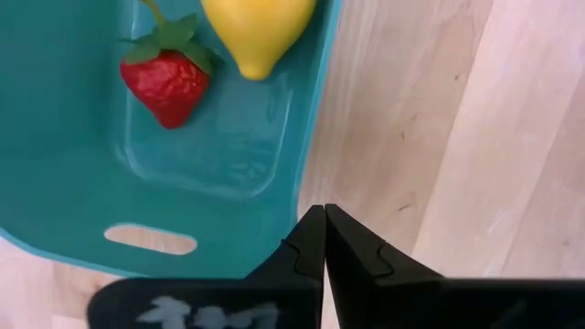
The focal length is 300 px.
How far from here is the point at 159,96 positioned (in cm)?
12.0

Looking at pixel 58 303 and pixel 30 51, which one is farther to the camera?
pixel 58 303

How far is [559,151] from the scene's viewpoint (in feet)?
0.444

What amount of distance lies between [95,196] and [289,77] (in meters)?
0.097

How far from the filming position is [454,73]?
129mm

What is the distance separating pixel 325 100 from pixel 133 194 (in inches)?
3.83

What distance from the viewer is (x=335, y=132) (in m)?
0.138

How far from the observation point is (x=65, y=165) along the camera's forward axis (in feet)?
0.393

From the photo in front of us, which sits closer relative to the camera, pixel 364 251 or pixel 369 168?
pixel 364 251

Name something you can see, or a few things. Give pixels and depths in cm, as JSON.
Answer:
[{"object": "red strawberry", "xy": [167, 80], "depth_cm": 11.8}]

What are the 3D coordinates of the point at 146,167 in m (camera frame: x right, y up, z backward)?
(-0.072, -0.001, -0.143)

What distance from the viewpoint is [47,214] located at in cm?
10.3

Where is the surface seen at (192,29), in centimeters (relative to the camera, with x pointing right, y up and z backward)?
(-4.2, 5.6, -12.0)

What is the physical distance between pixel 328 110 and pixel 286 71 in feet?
0.084

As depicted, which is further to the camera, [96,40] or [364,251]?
[96,40]

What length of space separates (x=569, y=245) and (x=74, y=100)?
0.793ft

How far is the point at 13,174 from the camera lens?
0.335 ft

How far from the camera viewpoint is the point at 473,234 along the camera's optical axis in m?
0.147
